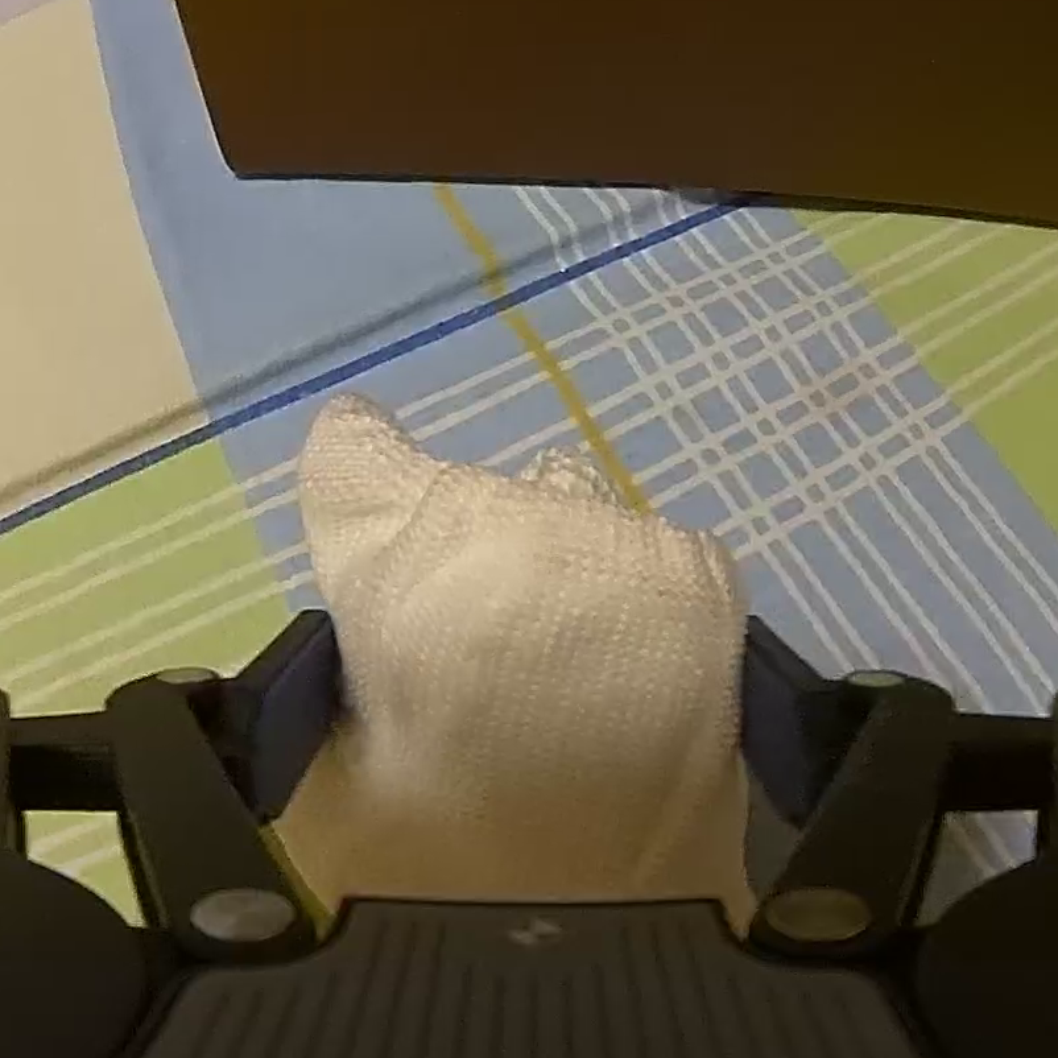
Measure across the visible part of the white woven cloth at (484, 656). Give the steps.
Real span ~ 5.4 cm
Endpoints: (340, 649), (738, 669)
Span in pixels = sqrt((738 - 340)**2 + (669 - 649)**2) = 399 px
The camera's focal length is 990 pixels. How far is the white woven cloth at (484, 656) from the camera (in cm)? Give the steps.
Distance from the camera = focal length * real span / span in pixels = 990 * 5.4 / 399 = 13.4 cm
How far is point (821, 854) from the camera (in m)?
0.067
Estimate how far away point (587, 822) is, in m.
0.123
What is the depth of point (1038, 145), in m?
0.205
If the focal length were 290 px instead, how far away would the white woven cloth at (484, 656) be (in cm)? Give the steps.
Distance from the camera = focal length * real span / span in pixels = 290 * 5.4 / 399 = 3.9 cm
